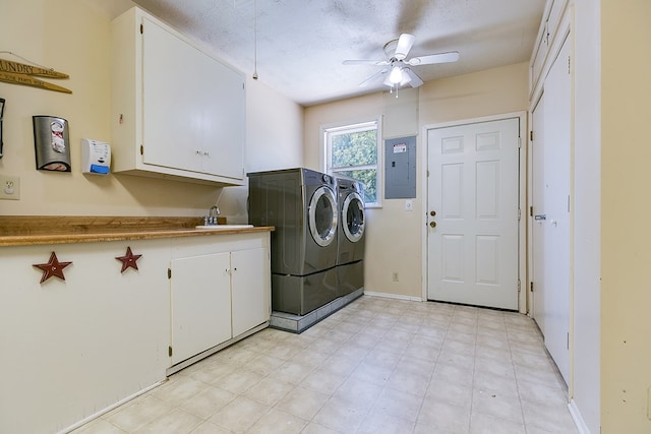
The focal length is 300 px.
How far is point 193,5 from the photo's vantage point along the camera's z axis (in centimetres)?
218

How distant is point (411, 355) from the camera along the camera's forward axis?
2.18m

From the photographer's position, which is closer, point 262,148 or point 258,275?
point 258,275

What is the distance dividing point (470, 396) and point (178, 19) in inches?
129

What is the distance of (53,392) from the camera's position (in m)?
1.34

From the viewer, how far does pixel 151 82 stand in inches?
76.5

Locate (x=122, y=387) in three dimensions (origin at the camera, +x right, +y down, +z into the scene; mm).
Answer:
(-1078, 907, 1597)

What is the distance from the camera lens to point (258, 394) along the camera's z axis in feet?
5.55

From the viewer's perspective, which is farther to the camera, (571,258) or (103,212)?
(103,212)

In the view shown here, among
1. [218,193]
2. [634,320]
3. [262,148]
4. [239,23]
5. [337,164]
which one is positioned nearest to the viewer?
[634,320]

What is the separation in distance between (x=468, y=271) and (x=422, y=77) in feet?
7.30

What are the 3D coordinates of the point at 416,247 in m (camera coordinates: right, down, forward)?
(1.08, 0.36, 3.57)

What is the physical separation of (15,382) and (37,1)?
78.9 inches

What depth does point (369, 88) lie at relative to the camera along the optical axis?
12.0ft

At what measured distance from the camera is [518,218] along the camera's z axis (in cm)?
309

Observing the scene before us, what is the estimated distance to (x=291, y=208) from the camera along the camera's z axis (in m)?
2.66

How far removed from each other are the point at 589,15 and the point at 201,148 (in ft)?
7.72

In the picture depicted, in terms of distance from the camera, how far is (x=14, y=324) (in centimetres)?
124

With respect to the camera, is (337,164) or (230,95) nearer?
(230,95)

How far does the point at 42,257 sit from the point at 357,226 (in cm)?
282

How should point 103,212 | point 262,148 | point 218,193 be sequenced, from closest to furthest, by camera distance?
1. point 103,212
2. point 218,193
3. point 262,148

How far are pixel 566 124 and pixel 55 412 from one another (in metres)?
2.93

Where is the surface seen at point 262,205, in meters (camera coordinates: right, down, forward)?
(-0.59, -0.11, 2.85)
